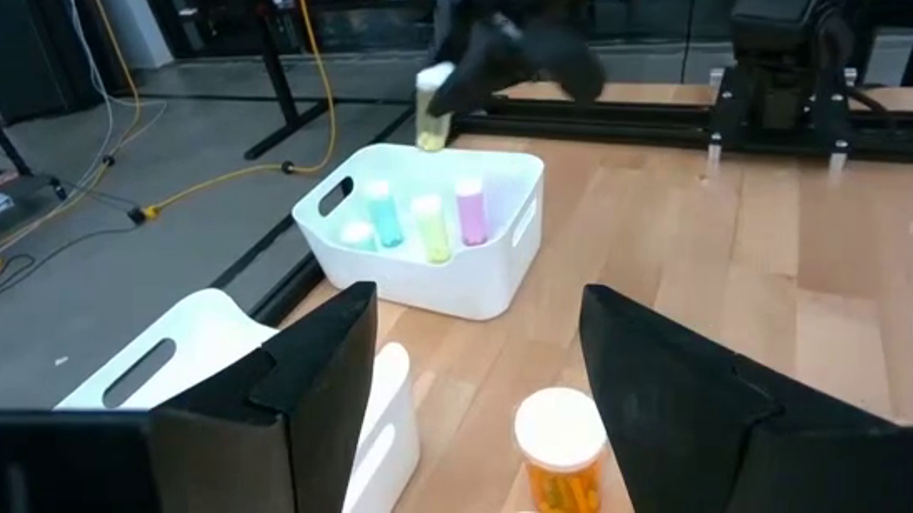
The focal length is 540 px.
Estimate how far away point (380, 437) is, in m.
0.293
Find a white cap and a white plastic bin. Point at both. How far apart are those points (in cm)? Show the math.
White cap: pixel (558, 430), depth ~ 27.4 cm
White plastic bin: pixel (463, 287), depth ~ 42.1 cm
Difference across the image ~ 6.8 cm
Depth difference = 42.1 - 27.4 = 14.7 cm
Straight-line distance = sqrt(difference across the image**2 + depth difference**2) = sqrt(6.8**2 + 14.7**2) = 16.2 cm
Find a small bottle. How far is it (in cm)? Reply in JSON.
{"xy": [425, 204], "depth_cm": 48.0}
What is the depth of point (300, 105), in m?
3.575
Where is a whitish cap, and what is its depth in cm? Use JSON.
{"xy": [434, 74], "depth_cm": 40.5}
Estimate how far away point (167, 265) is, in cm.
222.0
